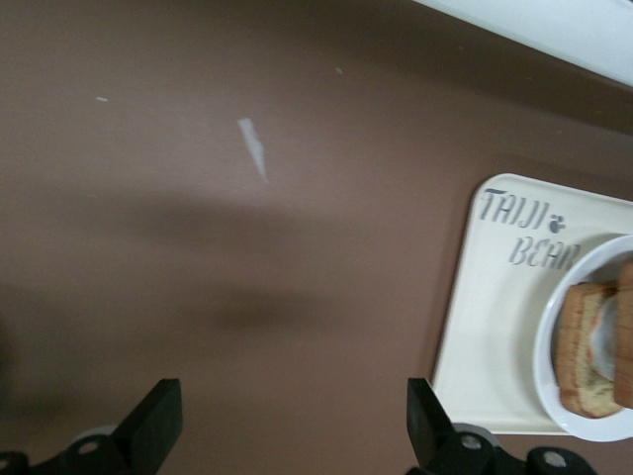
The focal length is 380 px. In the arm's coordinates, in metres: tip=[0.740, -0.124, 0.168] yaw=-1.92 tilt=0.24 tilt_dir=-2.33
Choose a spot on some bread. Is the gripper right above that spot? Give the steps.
Bread: at (586, 390)
Where the gripper would land: (263, 280)
Offset right in the image ≈ 0.318 m
Offset up in the image ≈ -0.136 m
Image right, in the arm's axes = (cos(yaw), sin(yaw)) = (cos(-1.92), sin(-1.92)) = (-0.342, -0.940)
Image up, in the arm's axes = (-sin(yaw), cos(yaw)) = (0.940, -0.342)
Move = offset right · image right + offset up · image up = 0.318 · (-0.342, -0.940) + (-0.136) · (0.940, -0.342) = (-0.237, -0.252) m
New position = tip + move = (0.740, -0.124) + (-0.237, -0.252) = (0.503, -0.376) m
Length of the move = √((-0.237)² + (-0.252)²) = 0.346 m
Lined up (within 0.02 m)? 0.346 ≥ 0.02, so no
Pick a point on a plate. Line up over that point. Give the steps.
Plate: at (598, 266)
Where the gripper would land: (263, 280)
Offset right in the image ≈ 0.339 m
Offset up in the image ≈ -0.012 m (measured parallel to the ground, though from here the point appears above the landing spot)
Image right, in the arm's axes = (cos(yaw), sin(yaw)) = (cos(-1.92), sin(-1.92)) = (-0.342, -0.940)
Image up, in the arm's axes = (-sin(yaw), cos(yaw)) = (0.940, -0.342)
Move = offset right · image right + offset up · image up = 0.339 · (-0.342, -0.940) + (-0.012) · (0.940, -0.342) = (-0.127, -0.315) m
New position = tip + move = (0.740, -0.124) + (-0.127, -0.315) = (0.613, -0.439) m
Length of the move = √((-0.127)² + (-0.315)²) = 0.340 m
Already lined up (within 0.02 m)? 0.340 ≥ 0.02, so no
